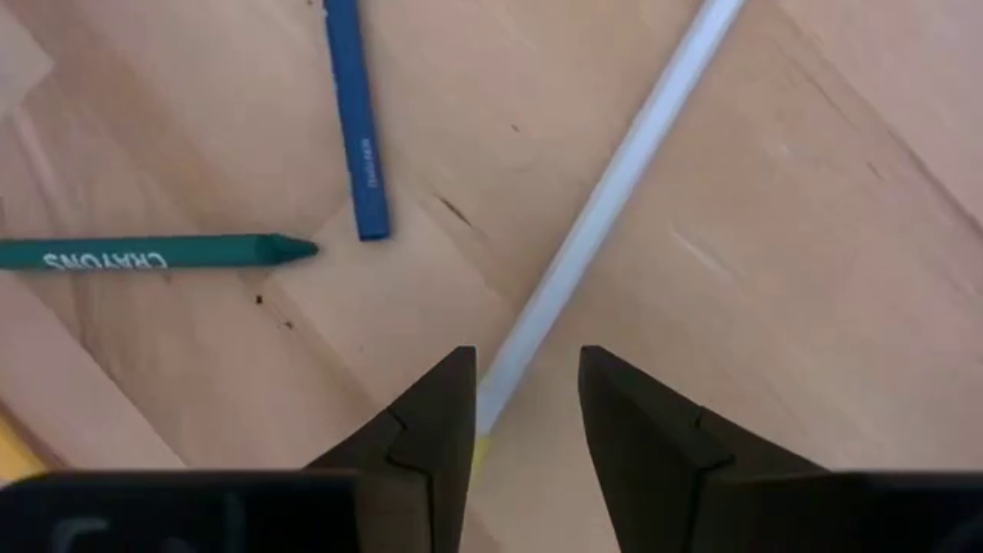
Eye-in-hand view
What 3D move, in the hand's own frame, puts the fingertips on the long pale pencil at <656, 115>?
In the gripper frame, the offset from the fingertips to the long pale pencil at <656, 115> is 0.028 m right, 0.051 m up and 0.024 m forward.
